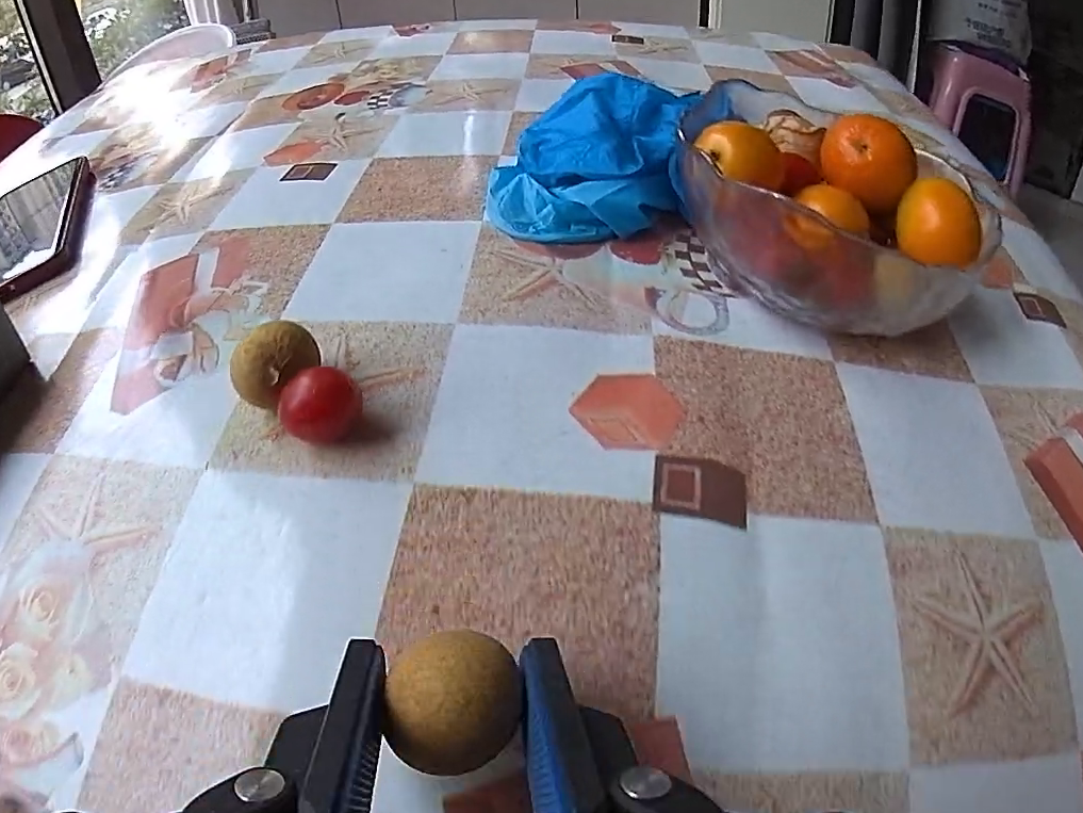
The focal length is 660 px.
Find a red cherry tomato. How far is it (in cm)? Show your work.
Location: (318, 406)
Edge pixels: (291, 433), (349, 375)
Size in pixels = √((349 - 291)² + (433 - 375)²) = 82 px
Physical size ≈ 2.2 cm
Depth = focal length × physical size / size in pixels = 660 × 2.2 / 82 = 17.7 cm
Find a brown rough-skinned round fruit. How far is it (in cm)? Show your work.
Location: (272, 353)
Edge pixels: (238, 394), (305, 328)
Size in pixels = √((305 - 238)² + (394 - 328)²) = 94 px
Physical size ≈ 2.7 cm
Depth = focal length × physical size / size in pixels = 660 × 2.7 / 94 = 19.0 cm
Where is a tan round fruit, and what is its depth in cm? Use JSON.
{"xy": [455, 689], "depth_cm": 10.5}
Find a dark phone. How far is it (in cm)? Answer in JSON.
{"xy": [29, 242], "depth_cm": 28.7}
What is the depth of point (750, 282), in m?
0.190
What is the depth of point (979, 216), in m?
0.151
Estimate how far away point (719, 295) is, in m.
0.209
